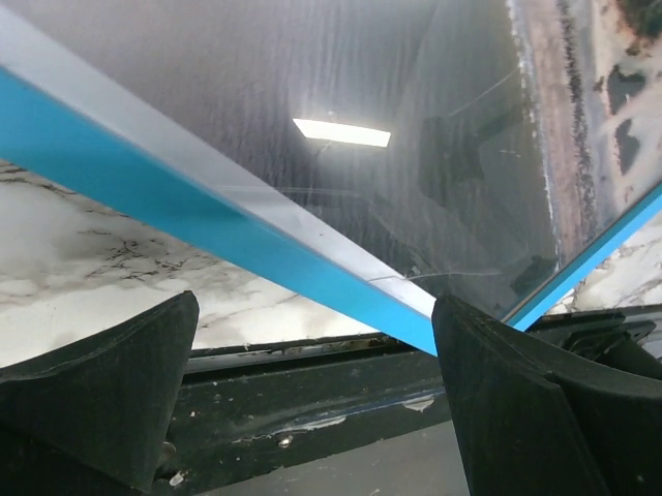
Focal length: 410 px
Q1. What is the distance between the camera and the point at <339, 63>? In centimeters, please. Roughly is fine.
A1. 15

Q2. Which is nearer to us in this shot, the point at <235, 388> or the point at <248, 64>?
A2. point at <248, 64>

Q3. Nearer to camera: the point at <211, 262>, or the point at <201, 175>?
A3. point at <201, 175>

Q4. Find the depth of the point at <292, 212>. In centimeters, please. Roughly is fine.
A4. 17

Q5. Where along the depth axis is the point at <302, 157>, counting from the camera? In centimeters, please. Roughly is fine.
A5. 16

